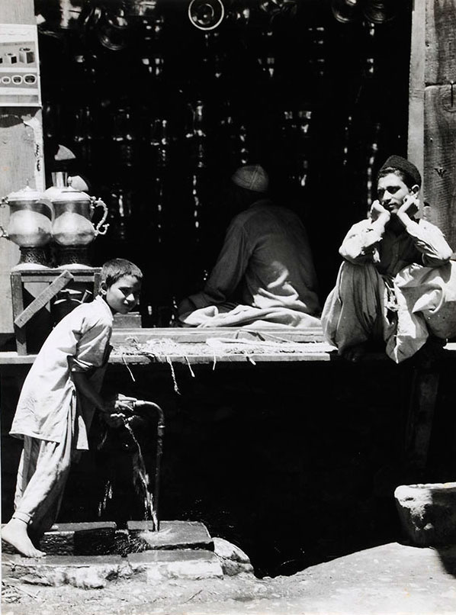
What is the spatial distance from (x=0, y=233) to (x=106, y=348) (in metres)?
1.24

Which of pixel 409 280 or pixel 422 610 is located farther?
pixel 409 280

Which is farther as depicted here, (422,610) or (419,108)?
(419,108)

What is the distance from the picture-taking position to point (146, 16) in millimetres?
8578

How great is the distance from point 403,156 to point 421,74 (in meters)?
1.79

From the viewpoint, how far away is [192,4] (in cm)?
825

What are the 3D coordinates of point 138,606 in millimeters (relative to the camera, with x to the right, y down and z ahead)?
(-453, 1514, 5551)

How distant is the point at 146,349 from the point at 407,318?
5.51ft

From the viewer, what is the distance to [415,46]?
755 cm

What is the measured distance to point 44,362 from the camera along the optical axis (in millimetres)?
6195

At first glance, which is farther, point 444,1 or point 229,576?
point 444,1

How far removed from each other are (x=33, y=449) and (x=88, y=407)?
41 cm

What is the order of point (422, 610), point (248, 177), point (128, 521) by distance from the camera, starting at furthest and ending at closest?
point (248, 177)
point (128, 521)
point (422, 610)

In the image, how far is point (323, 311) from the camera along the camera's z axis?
280 inches

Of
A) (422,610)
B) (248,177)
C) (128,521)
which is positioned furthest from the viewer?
(248,177)

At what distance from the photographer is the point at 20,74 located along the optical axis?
7.16 meters

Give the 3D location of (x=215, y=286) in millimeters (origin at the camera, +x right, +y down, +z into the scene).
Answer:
(-97, -161, 8445)

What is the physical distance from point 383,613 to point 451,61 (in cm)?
378

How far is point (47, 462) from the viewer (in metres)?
6.12

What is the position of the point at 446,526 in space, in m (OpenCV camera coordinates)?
(1.31, 1.31, 6.57)

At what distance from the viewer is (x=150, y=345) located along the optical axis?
7285 mm

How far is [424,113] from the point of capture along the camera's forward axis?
752cm

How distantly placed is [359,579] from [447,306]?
1.73 metres
